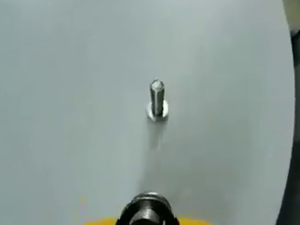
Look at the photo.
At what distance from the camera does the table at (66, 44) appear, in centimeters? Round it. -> 22 cm
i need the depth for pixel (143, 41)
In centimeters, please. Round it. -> 21 cm
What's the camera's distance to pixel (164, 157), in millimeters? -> 173 mm
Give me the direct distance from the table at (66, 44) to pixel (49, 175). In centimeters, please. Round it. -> 15 cm
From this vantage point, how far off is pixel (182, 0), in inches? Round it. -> 9 in
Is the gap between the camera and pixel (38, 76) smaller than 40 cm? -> yes
